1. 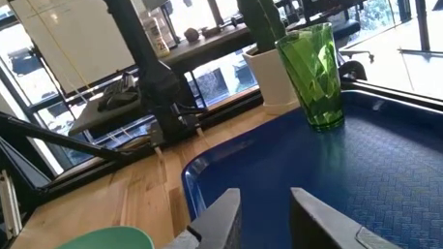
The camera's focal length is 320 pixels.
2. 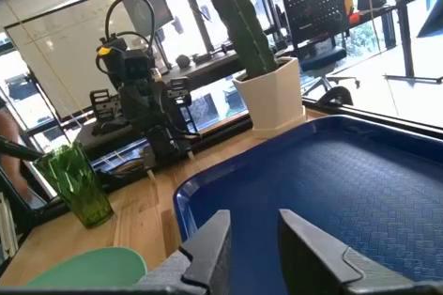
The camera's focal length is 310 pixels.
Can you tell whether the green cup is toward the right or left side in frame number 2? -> Left.
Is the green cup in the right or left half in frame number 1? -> Right.
